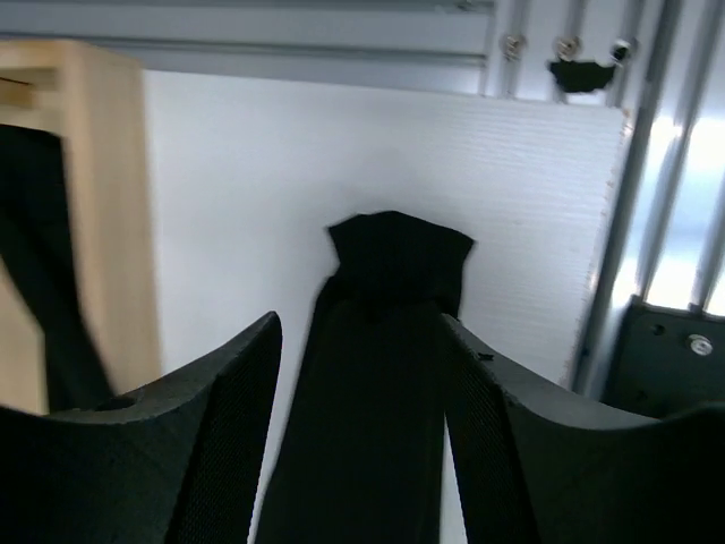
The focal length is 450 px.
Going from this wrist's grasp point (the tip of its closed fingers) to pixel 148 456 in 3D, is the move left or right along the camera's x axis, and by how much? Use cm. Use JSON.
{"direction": "left", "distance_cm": 2.7}

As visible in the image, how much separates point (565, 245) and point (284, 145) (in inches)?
6.99

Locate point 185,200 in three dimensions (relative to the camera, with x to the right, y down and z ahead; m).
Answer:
(-0.122, -0.049, 0.301)

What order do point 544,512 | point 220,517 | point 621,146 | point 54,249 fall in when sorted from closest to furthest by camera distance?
point 544,512 → point 220,517 → point 621,146 → point 54,249

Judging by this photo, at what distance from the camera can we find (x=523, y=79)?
243mm

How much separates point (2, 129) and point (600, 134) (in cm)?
35.4

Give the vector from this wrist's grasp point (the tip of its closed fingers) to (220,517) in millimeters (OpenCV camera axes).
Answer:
(-27, 33, -59)

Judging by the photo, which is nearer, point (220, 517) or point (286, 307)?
point (220, 517)

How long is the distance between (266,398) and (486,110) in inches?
7.73

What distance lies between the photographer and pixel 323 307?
0.276m

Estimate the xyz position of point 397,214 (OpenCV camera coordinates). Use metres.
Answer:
(0.019, -0.034, 0.264)

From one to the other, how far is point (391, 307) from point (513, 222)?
86 millimetres

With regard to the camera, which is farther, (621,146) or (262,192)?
(262,192)

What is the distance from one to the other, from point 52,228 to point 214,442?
26.8 centimetres

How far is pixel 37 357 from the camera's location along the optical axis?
35.9cm

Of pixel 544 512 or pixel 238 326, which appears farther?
pixel 238 326

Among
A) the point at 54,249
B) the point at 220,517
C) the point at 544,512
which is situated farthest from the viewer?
the point at 54,249

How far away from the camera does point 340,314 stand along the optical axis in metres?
0.266

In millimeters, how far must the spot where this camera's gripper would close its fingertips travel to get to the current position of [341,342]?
117

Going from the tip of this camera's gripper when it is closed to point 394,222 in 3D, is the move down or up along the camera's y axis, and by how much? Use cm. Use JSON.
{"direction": "up", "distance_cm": 4.7}

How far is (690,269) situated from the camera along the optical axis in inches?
9.24

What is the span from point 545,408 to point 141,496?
65 millimetres

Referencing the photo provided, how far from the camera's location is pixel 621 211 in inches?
9.43

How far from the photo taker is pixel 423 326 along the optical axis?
0.257 metres

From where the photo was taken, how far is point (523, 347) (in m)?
0.267

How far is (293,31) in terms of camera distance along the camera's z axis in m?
0.272

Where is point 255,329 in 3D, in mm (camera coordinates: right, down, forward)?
(-32, 17, 131)
